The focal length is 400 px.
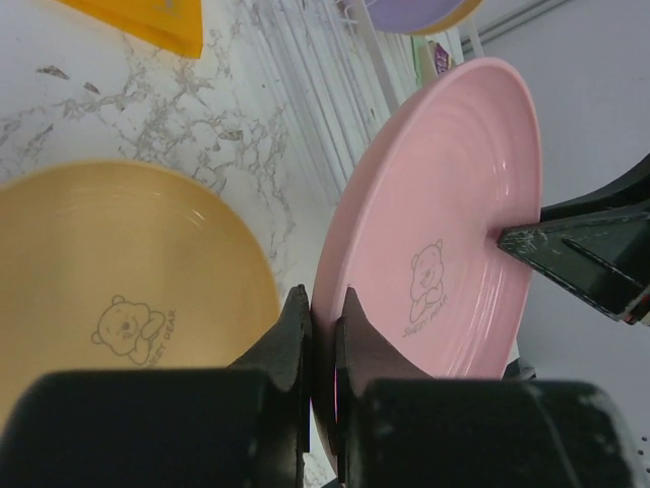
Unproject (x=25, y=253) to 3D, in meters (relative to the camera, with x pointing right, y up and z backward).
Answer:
(-0.157, -0.004, -0.202)

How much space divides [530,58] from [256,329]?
84.5 centimetres

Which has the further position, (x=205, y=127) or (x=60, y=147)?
(x=205, y=127)

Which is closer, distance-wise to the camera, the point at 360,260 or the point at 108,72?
the point at 360,260

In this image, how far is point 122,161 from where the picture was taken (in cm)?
22.7

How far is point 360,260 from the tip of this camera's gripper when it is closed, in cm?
1.9

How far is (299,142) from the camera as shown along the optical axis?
1.287 feet

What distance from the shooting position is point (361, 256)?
0.507 ft

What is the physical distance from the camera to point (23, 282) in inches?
7.95

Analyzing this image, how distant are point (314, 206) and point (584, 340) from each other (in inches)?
26.00

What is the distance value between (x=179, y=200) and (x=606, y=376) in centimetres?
82.4

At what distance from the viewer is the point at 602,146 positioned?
0.742m

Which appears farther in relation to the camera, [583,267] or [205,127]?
[205,127]

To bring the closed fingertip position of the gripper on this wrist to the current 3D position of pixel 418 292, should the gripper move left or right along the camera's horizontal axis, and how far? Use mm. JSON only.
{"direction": "right", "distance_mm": 45}

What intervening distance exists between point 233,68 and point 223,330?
0.733 ft

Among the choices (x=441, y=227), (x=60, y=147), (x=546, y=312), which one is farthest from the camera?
(x=546, y=312)

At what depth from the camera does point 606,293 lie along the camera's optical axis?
235 mm

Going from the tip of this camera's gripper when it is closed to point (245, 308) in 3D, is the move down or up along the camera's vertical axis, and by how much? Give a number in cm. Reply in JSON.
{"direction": "down", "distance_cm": 2.8}

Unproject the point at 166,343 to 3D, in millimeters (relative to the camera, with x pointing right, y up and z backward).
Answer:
(-104, -62, -249)

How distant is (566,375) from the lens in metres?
0.778

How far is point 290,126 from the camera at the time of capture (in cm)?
38.7

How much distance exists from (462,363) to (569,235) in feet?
0.323

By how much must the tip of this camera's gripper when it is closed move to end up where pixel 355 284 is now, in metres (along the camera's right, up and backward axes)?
(0.011, 0.004, -0.005)

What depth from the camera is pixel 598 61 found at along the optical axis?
2.452 ft

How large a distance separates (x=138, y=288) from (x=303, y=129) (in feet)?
0.757

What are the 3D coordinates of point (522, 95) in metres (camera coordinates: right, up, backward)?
(0.090, 0.071, -0.186)

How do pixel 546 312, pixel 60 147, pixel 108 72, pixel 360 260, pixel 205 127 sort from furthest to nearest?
pixel 546 312 > pixel 205 127 > pixel 108 72 > pixel 60 147 > pixel 360 260
